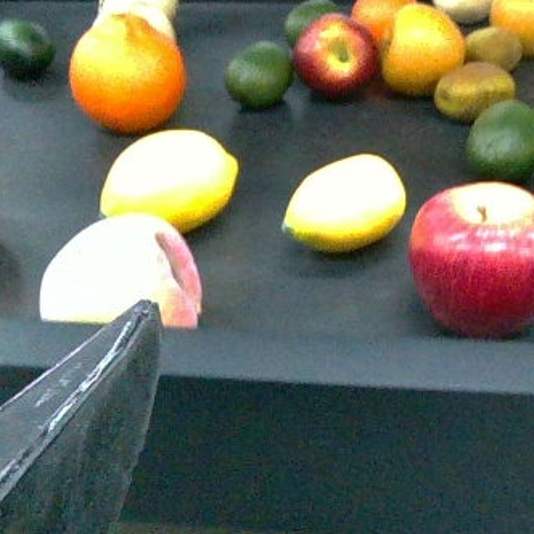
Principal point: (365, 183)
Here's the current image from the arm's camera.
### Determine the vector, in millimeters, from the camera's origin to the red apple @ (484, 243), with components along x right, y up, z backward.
[59, -30, -319]

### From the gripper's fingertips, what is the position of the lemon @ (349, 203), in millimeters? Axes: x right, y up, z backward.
[-18, 10, -300]

